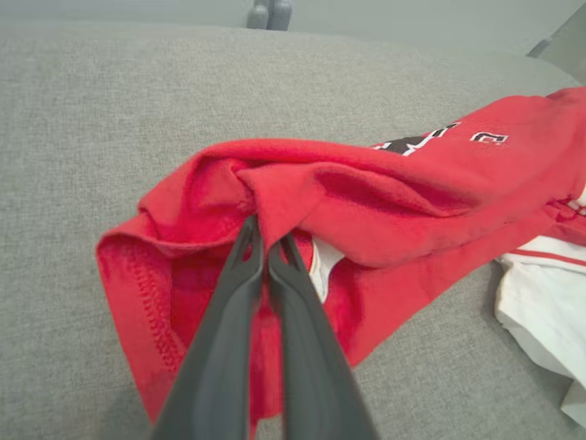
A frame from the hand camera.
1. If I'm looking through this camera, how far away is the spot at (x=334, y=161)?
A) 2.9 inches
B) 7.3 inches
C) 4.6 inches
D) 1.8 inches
C
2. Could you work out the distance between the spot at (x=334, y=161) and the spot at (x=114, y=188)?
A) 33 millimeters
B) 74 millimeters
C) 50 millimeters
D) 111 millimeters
D
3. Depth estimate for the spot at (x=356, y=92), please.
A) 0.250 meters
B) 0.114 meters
A
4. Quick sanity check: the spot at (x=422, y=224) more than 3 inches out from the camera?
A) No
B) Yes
B
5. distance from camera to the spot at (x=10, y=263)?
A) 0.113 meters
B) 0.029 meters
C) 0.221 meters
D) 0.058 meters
A
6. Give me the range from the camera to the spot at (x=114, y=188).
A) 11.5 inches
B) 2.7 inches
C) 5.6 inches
C
